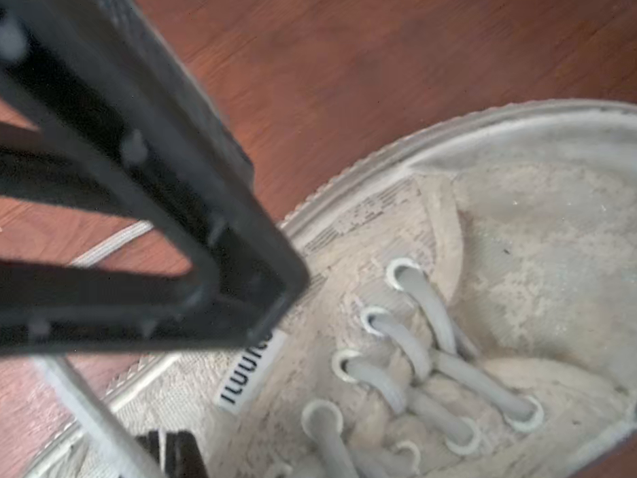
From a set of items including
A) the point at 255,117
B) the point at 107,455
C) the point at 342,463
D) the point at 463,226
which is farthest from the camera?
the point at 255,117

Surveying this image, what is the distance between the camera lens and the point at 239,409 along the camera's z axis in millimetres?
117

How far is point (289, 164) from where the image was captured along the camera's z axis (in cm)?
18.7

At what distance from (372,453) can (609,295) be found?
0.072m

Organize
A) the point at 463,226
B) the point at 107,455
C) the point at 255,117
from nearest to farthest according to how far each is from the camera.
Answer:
the point at 107,455
the point at 463,226
the point at 255,117

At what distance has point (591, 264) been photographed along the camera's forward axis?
0.486ft

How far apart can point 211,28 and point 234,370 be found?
0.452ft

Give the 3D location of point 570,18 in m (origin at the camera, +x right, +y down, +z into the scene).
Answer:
(0.086, -0.076, 0.202)

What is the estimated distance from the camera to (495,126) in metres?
0.140

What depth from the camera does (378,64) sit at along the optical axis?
194mm

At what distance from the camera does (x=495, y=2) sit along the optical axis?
20.1cm

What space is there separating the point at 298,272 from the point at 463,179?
78 mm

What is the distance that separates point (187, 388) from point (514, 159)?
102 mm

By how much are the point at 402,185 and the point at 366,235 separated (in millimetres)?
16

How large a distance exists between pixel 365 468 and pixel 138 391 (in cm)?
5.6

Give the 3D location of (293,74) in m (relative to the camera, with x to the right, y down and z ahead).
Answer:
(-0.011, -0.063, 0.190)

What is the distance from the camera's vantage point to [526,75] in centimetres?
19.8

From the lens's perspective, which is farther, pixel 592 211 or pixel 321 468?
pixel 592 211

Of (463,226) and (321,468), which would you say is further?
(463,226)

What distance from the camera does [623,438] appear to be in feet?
0.479

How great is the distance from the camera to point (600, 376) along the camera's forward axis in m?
0.143

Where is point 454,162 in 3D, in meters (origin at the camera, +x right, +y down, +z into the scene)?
(0.034, -0.020, 0.141)

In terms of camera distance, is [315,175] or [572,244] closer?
[572,244]
